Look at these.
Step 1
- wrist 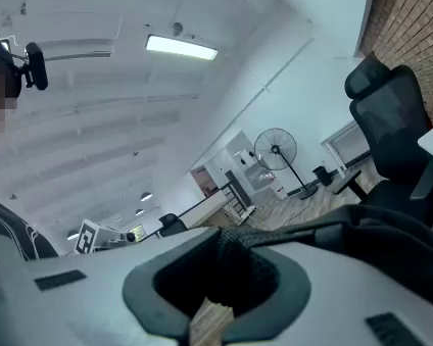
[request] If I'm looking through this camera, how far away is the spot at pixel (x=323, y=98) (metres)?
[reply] 1.97 metres
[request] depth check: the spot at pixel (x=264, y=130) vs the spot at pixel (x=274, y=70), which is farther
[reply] the spot at pixel (x=264, y=130)
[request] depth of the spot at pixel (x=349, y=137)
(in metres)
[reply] 1.91 metres
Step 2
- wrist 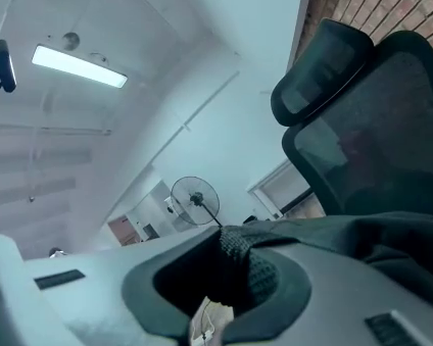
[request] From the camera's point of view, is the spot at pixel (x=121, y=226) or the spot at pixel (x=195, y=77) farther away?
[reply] the spot at pixel (x=121, y=226)
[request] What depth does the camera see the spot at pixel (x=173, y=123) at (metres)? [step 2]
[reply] 2.50 metres
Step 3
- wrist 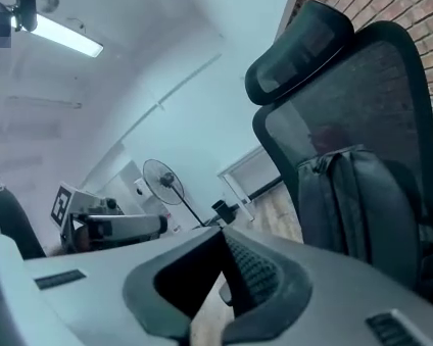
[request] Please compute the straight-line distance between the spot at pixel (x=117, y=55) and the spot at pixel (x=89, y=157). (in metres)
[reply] 2.10 metres
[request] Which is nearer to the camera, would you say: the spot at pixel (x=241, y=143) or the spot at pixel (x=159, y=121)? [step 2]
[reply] the spot at pixel (x=241, y=143)
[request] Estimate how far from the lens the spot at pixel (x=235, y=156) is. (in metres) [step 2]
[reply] 2.27 metres
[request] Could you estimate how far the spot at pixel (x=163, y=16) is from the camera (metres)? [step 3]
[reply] 1.58 metres
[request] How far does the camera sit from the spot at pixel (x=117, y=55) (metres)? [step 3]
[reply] 1.89 metres
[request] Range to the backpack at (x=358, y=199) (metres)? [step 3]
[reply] 0.18 metres
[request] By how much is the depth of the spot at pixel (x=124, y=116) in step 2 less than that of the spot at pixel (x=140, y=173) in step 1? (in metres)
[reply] 2.79 metres
